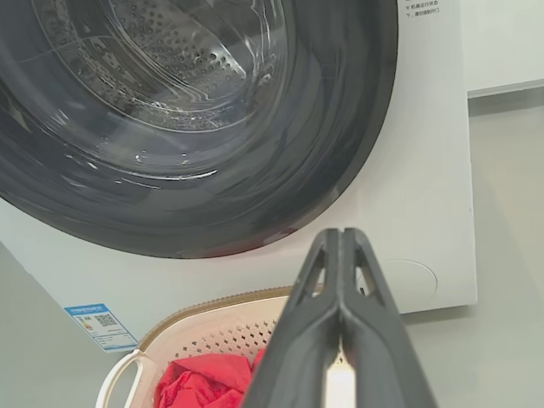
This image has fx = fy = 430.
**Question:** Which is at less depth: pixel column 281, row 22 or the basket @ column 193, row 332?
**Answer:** Pixel column 281, row 22

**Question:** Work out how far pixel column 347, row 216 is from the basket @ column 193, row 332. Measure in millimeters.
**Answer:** 260 mm

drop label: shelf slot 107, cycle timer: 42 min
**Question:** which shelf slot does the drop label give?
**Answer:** The drop label gives shelf slot 107.

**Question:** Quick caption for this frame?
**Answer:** A gripper points toward a white front-loading washing machine, with a basket of red fabric in front of it.

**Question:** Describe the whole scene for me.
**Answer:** A white front-loading washer with a big dark-rimmed round door fills the upper part of the view, and the metal drum is visible through it. Below it sits a pale perforated basket with a handle and red cloth inside, partly hidden by a grey gripper. The floor is light grey, and there's a blue and white sticker with a QR code near the washer's lower left corner.

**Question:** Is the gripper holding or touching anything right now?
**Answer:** No, its jaws look closed with nothing visible between them.

